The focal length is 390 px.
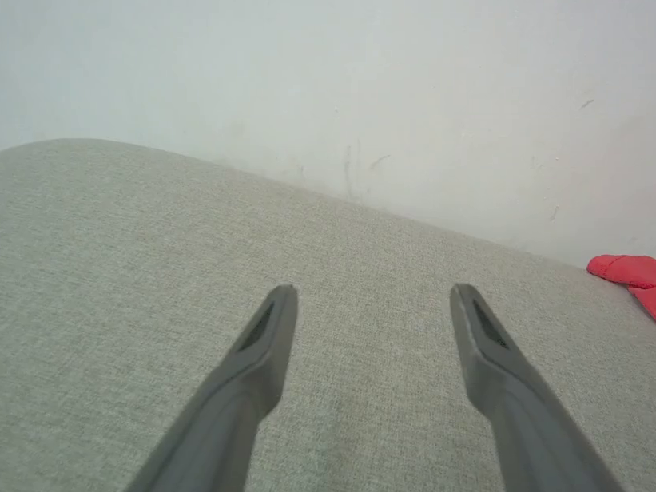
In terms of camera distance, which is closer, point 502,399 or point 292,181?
point 502,399

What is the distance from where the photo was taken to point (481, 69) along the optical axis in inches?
15.51

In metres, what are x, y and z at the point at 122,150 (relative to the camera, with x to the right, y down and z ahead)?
(-0.192, -0.090, 0.400)

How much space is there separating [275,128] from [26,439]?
0.41 m

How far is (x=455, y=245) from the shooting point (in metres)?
0.33

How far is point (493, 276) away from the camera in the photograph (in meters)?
0.29

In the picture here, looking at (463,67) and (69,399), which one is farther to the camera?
(463,67)

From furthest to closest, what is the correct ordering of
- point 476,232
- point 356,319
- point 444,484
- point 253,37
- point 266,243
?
point 476,232
point 253,37
point 266,243
point 356,319
point 444,484

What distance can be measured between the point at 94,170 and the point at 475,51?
0.37 m

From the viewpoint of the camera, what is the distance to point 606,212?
43.4 centimetres

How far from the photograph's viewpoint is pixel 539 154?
42.2 cm

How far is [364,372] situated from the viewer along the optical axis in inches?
7.64

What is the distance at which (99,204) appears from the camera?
0.30 m

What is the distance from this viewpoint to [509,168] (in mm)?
441

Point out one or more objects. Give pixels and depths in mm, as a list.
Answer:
- white wall (439,81): 413 mm

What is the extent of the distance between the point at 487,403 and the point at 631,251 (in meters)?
0.52

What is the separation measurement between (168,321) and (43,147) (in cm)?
28.0

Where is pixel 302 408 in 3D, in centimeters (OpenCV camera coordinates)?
(-1.1, 7.1, 17.6)
